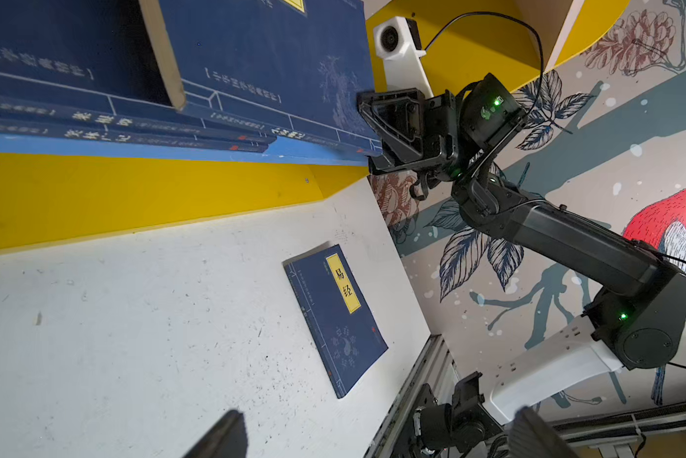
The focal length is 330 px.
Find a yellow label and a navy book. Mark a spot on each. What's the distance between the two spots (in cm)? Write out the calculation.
Yellow label: pixel (341, 278), depth ≈ 53.9 cm
Navy book: pixel (348, 340), depth ≈ 50.0 cm
Gap in the image plane ≈ 8.3 cm
Depth gap = 53.9 − 50.0 = 3.9 cm
Distance = √(gap in the image plane² + depth gap²) = √(8.3² + 3.9²) = 9.2 cm
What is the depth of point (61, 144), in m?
0.147
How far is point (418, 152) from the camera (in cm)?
31.9
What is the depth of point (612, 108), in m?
0.672
